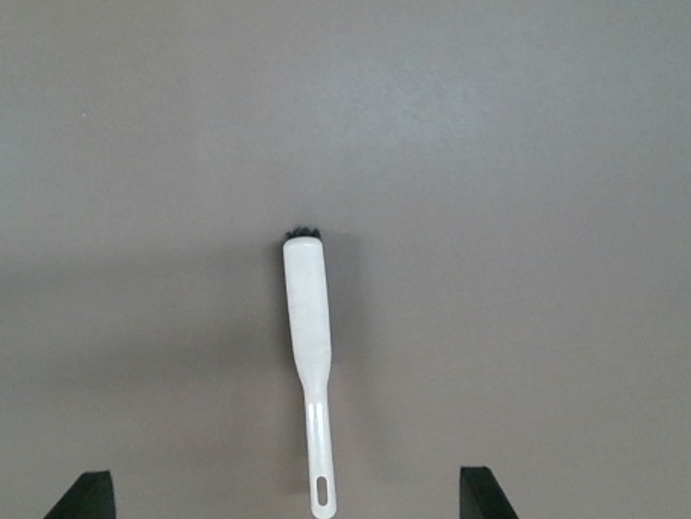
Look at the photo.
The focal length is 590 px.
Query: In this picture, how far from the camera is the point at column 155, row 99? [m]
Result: Estimated at 0.576 m.
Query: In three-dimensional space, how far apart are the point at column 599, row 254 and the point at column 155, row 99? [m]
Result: About 0.483 m, straight-line.
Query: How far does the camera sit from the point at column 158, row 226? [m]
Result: 0.599 m, roughly.
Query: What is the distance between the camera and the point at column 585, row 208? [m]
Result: About 0.614 m.
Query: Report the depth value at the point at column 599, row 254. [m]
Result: The camera is 0.624 m from the point at column 599, row 254.
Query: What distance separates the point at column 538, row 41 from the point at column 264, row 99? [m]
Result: That's roughly 0.276 m.
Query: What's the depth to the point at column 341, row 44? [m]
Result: Around 0.574 m.
